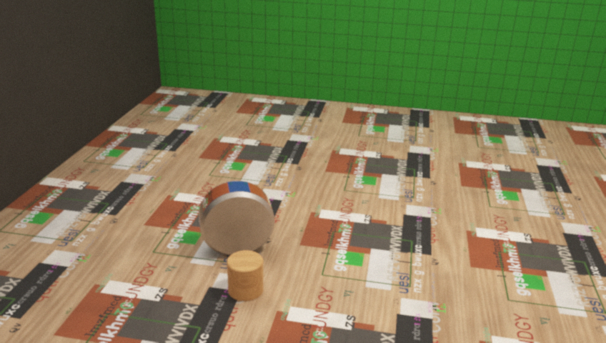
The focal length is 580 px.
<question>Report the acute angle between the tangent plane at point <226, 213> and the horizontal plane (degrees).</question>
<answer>about 90 deg</answer>
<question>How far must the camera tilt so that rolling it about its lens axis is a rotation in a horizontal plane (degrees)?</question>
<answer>about 63 deg</answer>
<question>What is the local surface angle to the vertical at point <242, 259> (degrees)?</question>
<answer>about 90 deg</answer>
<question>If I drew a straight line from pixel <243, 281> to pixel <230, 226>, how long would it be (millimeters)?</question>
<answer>about 81 mm</answer>
